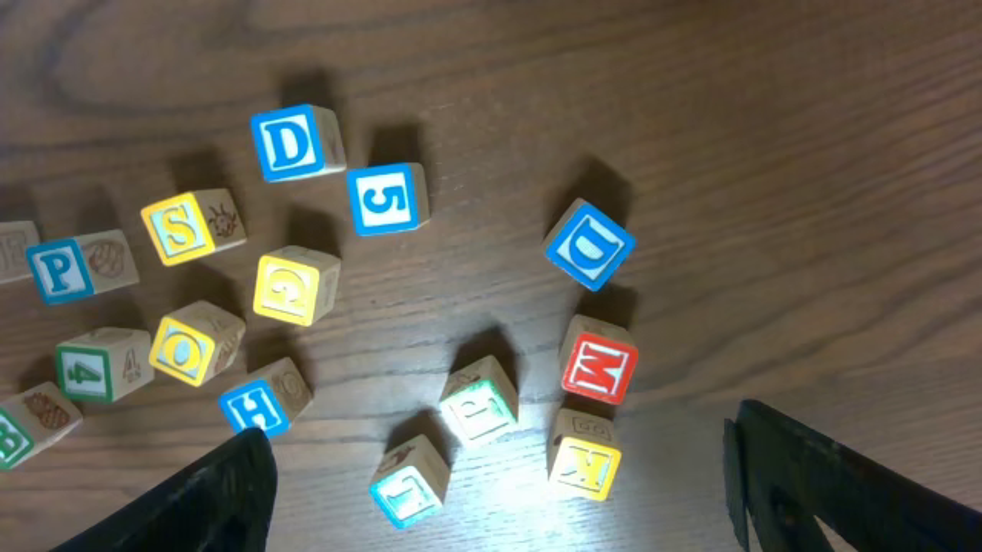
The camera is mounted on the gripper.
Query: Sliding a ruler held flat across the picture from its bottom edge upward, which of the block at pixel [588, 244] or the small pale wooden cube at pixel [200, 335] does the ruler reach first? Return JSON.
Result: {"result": "the small pale wooden cube"}
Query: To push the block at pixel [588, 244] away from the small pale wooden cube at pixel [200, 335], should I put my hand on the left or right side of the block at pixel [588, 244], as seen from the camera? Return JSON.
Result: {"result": "left"}
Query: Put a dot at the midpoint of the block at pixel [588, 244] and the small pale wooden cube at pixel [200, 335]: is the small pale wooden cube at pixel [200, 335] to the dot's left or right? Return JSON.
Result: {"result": "left"}
